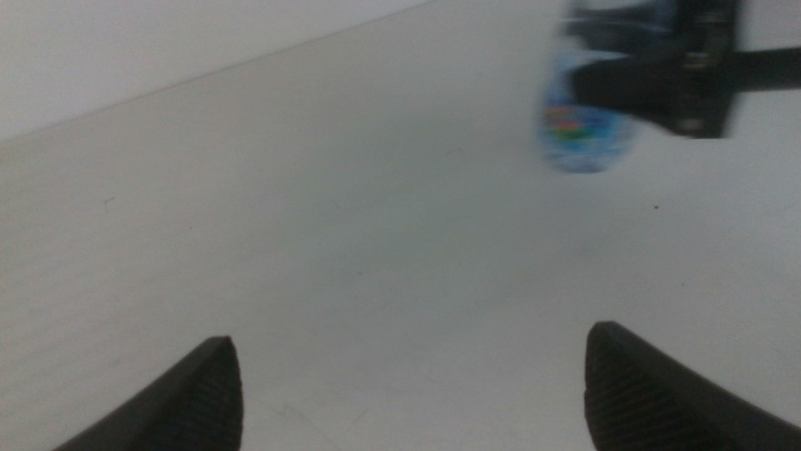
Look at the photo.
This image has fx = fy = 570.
- What's the approach distance from the fingertips to the bottle?
- 10.2 inches.
- Looking at the gripper, is the bottle off to its left or its right?
- Right.
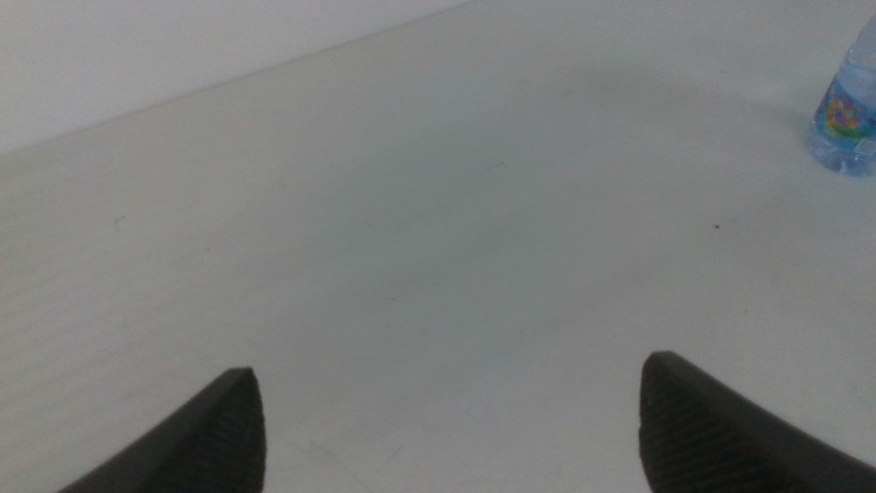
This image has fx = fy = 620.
- What's the approach distance from the fingertips to the bottle?
- 12.8 inches.
- Looking at the gripper, is the bottle off to its left or its right?
- Right.
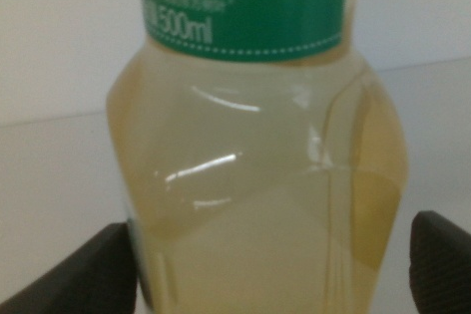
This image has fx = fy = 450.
- What's the approach distance from the fingertips to the bottle?
- 8.9 inches.
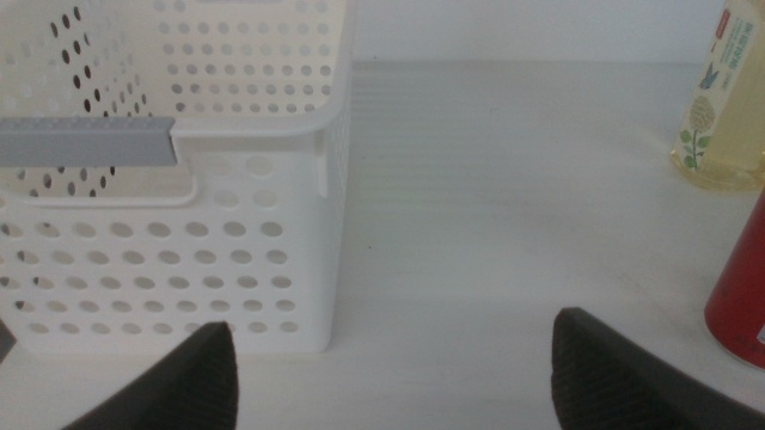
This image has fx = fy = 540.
- What's the approach distance from the fingertips to the bottle at (718, 149)?
- 11.0 inches.
